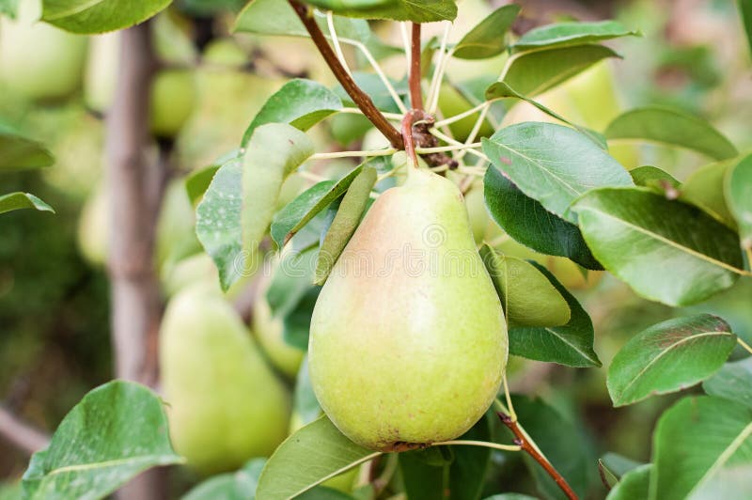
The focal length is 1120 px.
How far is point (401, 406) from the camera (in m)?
0.410
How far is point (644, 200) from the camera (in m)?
0.397
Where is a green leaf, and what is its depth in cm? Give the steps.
Location: (659, 244)
Edge pixels: (572, 205), (734, 278)
Size in pixels = √((734 - 572)² + (278 - 205)²) = 178 px
True size ≈ 6.3 cm
Distance = focal length · true size / size in pixels = 1120 · 6.3 / 178 = 39.6 cm
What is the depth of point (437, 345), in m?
0.410
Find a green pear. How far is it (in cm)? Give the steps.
Location: (410, 322)
Edge pixels: (393, 449), (427, 170)
Size in pixels = √((427 - 393)² + (449 - 170)²) = 281 px
True size ≈ 10.6 cm
Distance = focal length · true size / size in pixels = 1120 · 10.6 / 281 = 42.2 cm
